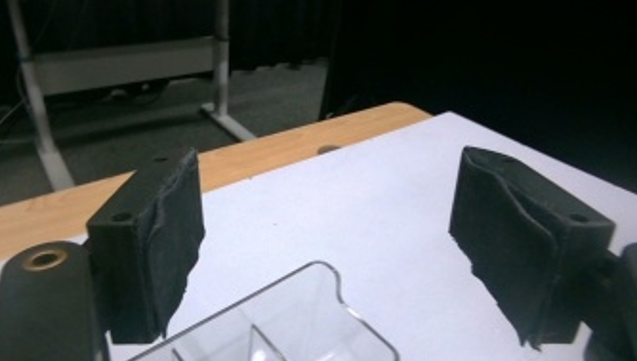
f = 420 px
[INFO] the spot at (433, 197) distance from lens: 0.5 metres
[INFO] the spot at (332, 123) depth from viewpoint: 0.6 metres
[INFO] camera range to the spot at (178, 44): 1.7 metres
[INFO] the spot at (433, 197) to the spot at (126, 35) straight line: 1.8 metres
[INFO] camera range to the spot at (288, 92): 2.5 metres
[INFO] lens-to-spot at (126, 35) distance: 1.8 metres
